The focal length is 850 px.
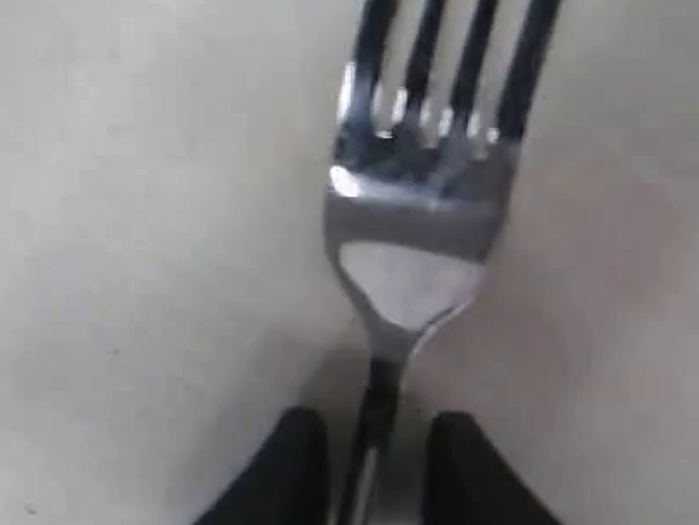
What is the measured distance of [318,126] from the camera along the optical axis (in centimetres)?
12.1

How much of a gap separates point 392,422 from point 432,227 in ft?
0.099

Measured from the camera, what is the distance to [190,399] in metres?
0.128

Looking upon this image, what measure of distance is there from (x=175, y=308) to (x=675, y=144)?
0.076 meters

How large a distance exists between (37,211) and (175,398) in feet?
0.111

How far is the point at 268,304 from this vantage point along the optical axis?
0.412 feet

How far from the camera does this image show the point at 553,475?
0.130 m

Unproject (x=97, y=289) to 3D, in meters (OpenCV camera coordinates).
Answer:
(-0.037, 0.004, 0.125)

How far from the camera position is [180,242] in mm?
124

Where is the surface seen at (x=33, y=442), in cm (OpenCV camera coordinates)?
(-4.7, 2.7, 12.9)

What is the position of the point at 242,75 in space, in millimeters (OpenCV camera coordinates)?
(-15, -26, 120)

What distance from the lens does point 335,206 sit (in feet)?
0.392

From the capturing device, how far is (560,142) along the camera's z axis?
0.401ft

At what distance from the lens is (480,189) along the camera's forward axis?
0.394ft

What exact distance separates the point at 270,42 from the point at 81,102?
0.028 metres

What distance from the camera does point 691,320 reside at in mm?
127

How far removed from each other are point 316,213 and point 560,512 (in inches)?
2.34

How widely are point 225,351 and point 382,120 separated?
1.62 inches
